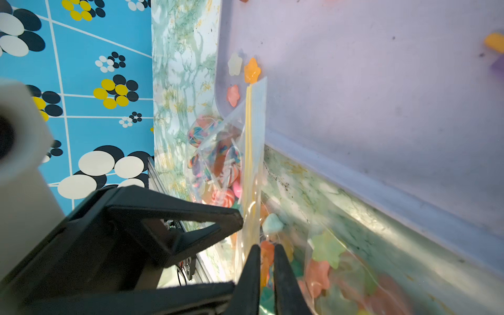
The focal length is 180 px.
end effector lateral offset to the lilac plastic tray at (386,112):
3 in to the right.
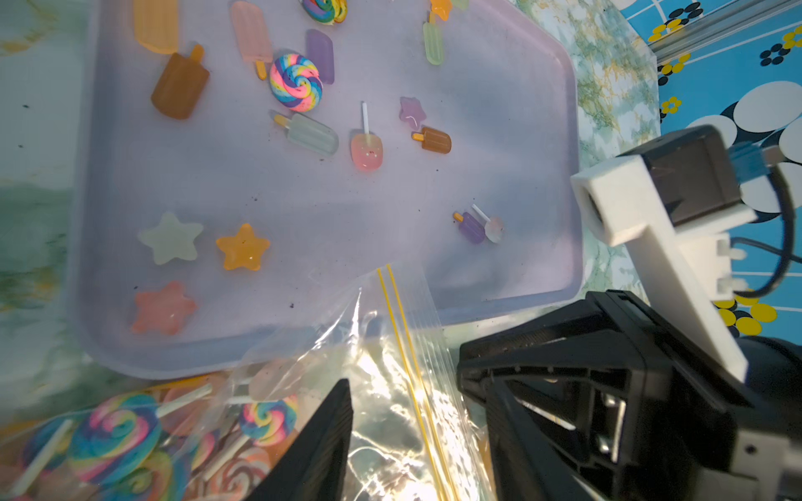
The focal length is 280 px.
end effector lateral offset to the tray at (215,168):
4 in to the left.
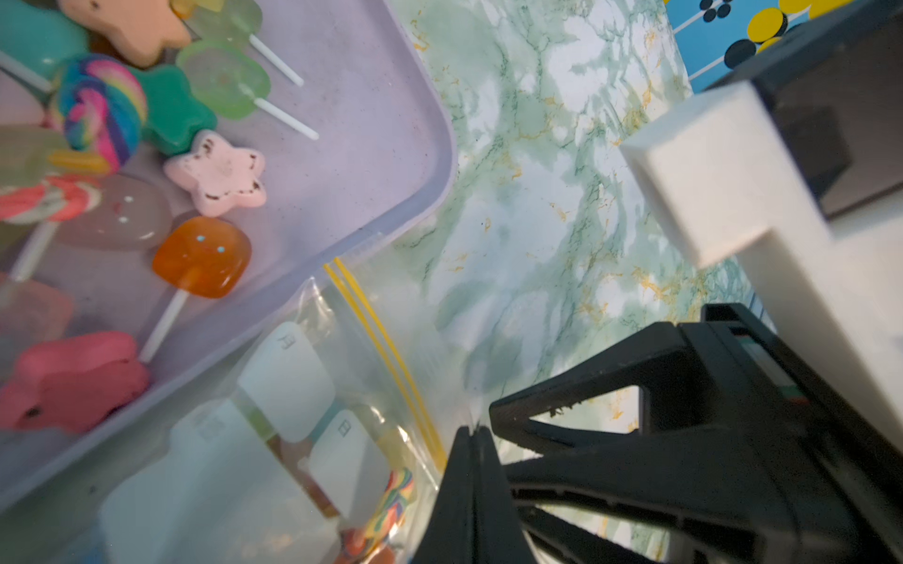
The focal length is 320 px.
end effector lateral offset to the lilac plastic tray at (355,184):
2 in to the left.
